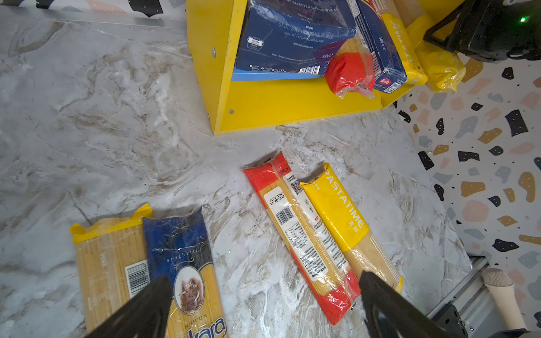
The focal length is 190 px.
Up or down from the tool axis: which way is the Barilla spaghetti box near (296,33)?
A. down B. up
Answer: B. up
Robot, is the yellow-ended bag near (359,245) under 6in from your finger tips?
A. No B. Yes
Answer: A. No
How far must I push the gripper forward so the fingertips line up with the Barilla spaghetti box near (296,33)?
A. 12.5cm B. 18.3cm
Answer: B. 18.3cm
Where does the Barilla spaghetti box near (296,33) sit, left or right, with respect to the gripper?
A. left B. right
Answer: B. right
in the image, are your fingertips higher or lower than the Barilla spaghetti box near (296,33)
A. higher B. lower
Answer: B. lower
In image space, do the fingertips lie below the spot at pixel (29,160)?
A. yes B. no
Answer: A. yes
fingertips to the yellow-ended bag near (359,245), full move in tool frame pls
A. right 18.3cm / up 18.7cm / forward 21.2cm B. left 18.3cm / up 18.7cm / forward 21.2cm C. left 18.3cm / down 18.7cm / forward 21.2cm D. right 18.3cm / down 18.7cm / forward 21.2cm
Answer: D. right 18.3cm / down 18.7cm / forward 21.2cm
